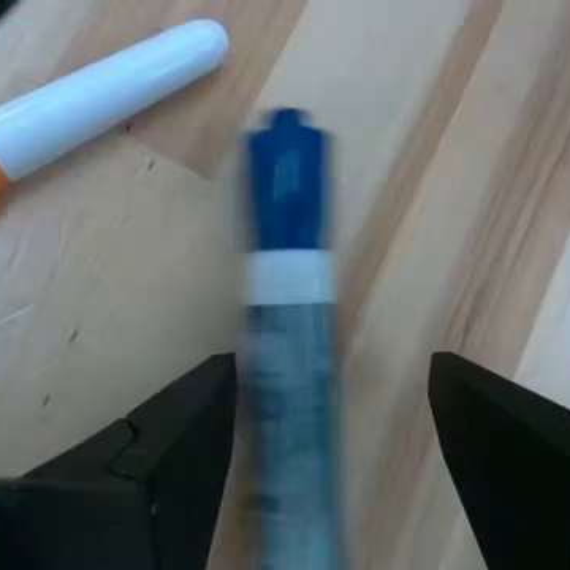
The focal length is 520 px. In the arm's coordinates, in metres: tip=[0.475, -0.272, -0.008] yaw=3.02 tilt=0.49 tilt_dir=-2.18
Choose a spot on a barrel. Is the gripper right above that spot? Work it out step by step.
Barrel: pixel (293, 385)
Spot straight below the gripper: (337, 379)
Offset right in the picture ≈ -0.013 m
Offset up in the picture ≈ 0.000 m
Picture right, in the arm's axes = (cos(yaw), sin(yaw)) = (cos(3.02), sin(3.02)) = (-0.993, 0.121)
Picture up, in the arm's axes = (-sin(yaw), cos(yaw)) = (-0.121, -0.993)
Move = offset right * picture right + offset up * picture up = -0.013 * (-0.993, 0.121) + 0.000 * (-0.121, -0.993) = (0.013, -0.002) m
New position = tip + move = (0.475, -0.272) + (0.013, -0.002) = (0.488, -0.274) m
Distance to move = sqrt(0.013^2 + (-0.002)^2) = 0.013 m
Lined up (within 0.02 m)? 0.013 < 0.02, so yes
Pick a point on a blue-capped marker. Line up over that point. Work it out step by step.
Blue-capped marker: pixel (290, 269)
Spot straight below the gripper: (337, 379)
Offset right in the picture ≈ -0.015 m
Offset up in the picture ≈ 0.021 m
Picture right, in the arm's axes = (cos(yaw), sin(yaw)) = (cos(3.02), sin(3.02)) = (-0.993, 0.121)
Picture up, in the arm's axes = (-sin(yaw), cos(yaw)) = (-0.121, -0.993)
Move = offset right * picture right + offset up * picture up = -0.015 * (-0.993, 0.121) + 0.021 * (-0.121, -0.993) = (0.012, -0.023) m
New position = tip + move = (0.475, -0.272) + (0.012, -0.023) = (0.487, -0.295) m
Distance to move = sqrt(0.012^2 + (-0.023)^2) = 0.026 m
Already lined up (within 0.02 m)? 0.026 >= 0.02, so no
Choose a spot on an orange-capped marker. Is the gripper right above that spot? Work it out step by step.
Orange-capped marker: pixel (19, 144)
Spot straight below the gripper: (337, 379)
Offset right in the picture ≈ -0.061 m
Offset up in the picture ≈ 0.042 m
Picture right, in the arm's axes = (cos(yaw), sin(yaw)) = (cos(3.02), sin(3.02)) = (-0.993, 0.121)
Picture up, in the arm's axes = (-sin(yaw), cos(yaw)) = (-0.121, -0.993)
Move = offset right * picture right + offset up * picture up = -0.061 * (-0.993, 0.121) + 0.042 * (-0.121, -0.993) = (0.055, -0.049) m
New position = tip + move = (0.475, -0.272) + (0.055, -0.049) = (0.530, -0.321) m
Distance to move = sqrt(0.055^2 + (-0.049)^2) = 0.074 m
Lined up (within 0.02 m)? 0.074 >= 0.02, so no
